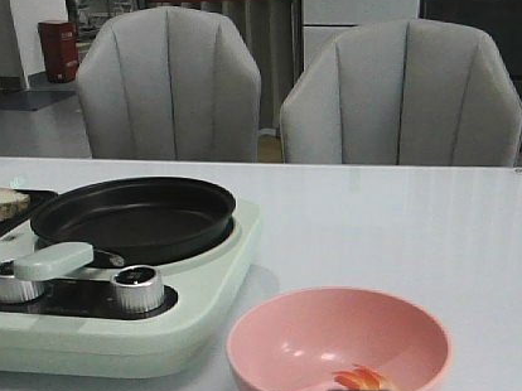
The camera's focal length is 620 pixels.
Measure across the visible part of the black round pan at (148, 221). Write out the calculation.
True size ~ 15.8 cm
Edge pixels: (32, 226), (231, 216)
Size in the image = sqrt((231 - 32)**2 + (226 - 216)**2) = 199 px
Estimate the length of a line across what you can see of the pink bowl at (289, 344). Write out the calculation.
True size ~ 12.7 cm
Edge pixels: (230, 363), (450, 349)
Size in the image = sqrt((450 - 230)**2 + (363 - 349)**2) = 220 px
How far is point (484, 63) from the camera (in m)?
1.20
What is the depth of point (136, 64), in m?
1.70
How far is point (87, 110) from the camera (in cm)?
163.4
